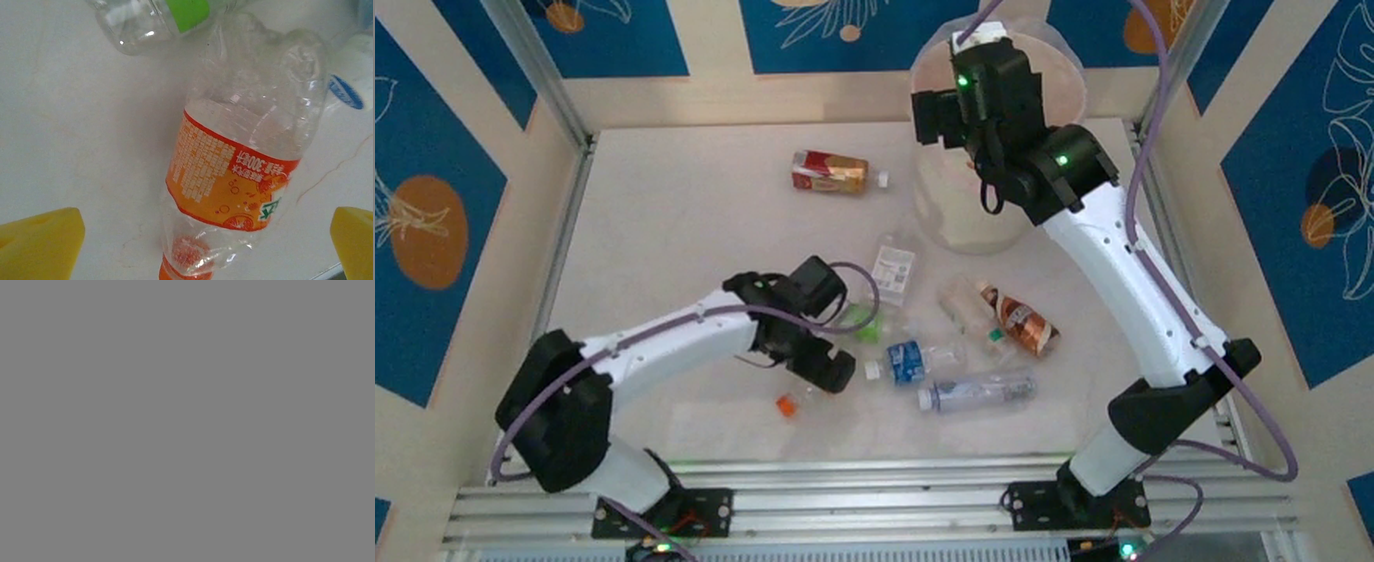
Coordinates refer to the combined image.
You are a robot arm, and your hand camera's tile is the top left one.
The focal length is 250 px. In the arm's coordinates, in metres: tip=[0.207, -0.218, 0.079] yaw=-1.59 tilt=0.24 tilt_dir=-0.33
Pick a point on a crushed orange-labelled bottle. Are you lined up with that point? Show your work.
Crushed orange-labelled bottle: at (234, 178)
Spot straight below the gripper: (204, 203)
Offset right in the image ≈ 0.013 m
Offset up in the image ≈ 0.012 m
Image right, in the arm's axes = (cos(yaw), sin(yaw)) = (cos(-1.59), sin(-1.59)) = (-0.019, -1.000)
Image up, in the arm's axes = (-sin(yaw), cos(yaw)) = (1.000, -0.019)
Move = offset right · image right + offset up · image up = 0.013 · (-0.019, -1.000) + 0.012 · (1.000, -0.019) = (0.012, -0.013) m
Goal = tip + move = (0.207, -0.218) + (0.012, -0.013) = (0.219, -0.231) m
Distance to move = √(0.012² + (-0.013)²) = 0.018 m
Lined up (within 0.02 m)? 0.018 < 0.02, so yes
